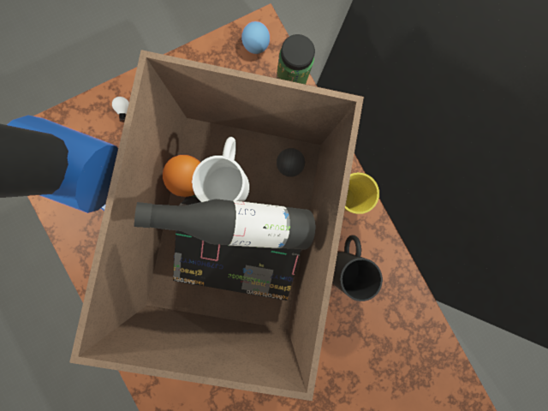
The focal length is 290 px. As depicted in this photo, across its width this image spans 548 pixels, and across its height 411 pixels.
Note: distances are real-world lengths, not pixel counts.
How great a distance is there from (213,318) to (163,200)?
247mm

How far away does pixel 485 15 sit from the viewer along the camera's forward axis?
50.2cm

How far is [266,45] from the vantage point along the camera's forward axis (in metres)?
0.58

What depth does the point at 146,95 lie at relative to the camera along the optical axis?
1.299ft

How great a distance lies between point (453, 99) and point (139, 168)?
671 millimetres

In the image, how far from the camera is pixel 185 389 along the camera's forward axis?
0.56 meters

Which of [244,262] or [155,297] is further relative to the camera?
[155,297]

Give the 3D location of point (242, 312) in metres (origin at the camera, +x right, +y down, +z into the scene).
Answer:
(-0.062, 0.215, 0.573)

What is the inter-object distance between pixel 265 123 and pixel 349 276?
1.148ft

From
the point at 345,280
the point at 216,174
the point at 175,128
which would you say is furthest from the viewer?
the point at 345,280

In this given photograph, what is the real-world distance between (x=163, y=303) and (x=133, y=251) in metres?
0.17

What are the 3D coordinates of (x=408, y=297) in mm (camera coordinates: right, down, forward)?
(279, 192, 598)

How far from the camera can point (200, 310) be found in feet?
1.87

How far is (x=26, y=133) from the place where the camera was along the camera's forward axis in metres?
0.29

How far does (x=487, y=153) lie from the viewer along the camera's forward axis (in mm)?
638

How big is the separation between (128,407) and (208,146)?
1215 mm

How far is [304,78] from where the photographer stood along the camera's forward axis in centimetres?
51.3

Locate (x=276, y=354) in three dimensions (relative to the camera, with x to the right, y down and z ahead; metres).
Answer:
(0.003, 0.235, 0.455)

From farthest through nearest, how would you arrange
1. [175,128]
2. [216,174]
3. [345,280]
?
1. [345,280]
2. [175,128]
3. [216,174]

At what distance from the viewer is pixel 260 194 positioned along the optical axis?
0.59m

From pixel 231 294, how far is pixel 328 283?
26.7 centimetres

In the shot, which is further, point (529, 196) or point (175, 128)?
point (529, 196)
